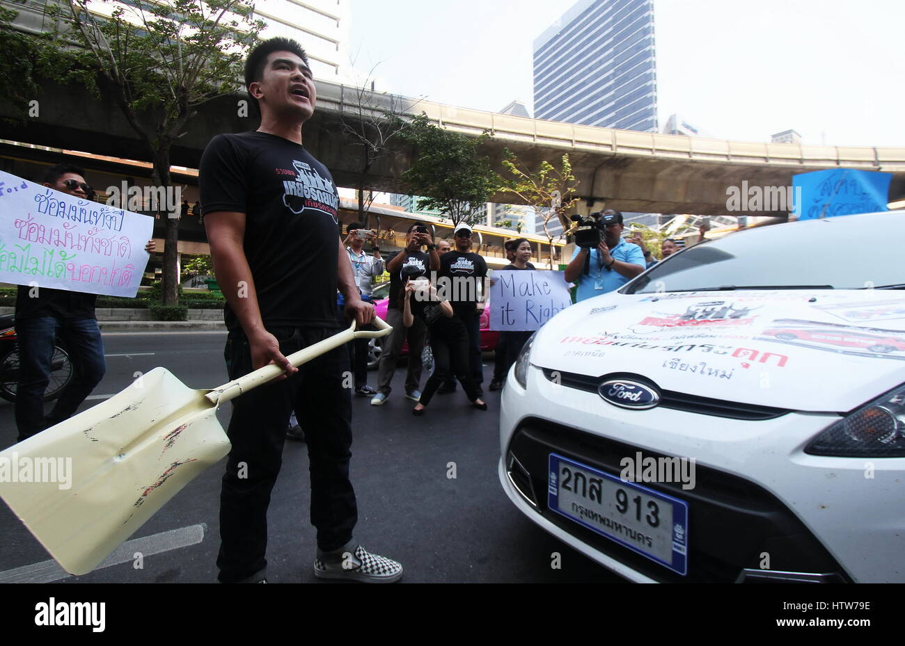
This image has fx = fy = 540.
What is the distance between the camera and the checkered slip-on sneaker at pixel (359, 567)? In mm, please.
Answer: 1714 millimetres
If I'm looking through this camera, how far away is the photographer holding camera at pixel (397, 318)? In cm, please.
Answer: 416.9 centimetres
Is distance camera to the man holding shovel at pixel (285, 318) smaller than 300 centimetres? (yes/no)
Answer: yes
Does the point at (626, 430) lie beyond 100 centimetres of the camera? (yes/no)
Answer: yes
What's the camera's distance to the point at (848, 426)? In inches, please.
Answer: 46.7 inches
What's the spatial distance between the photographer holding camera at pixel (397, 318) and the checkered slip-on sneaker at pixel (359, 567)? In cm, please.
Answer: 259.1 centimetres
